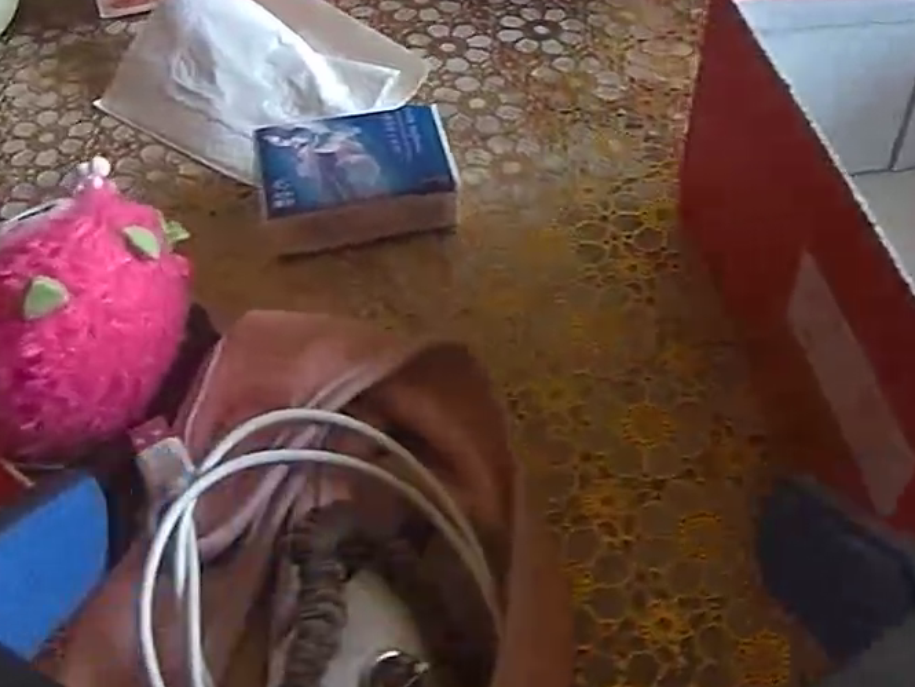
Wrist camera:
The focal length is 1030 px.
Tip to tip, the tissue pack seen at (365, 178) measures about 7 centimetres.
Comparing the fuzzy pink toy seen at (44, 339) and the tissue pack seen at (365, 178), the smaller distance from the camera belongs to the fuzzy pink toy.
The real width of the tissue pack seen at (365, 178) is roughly 5 centimetres.
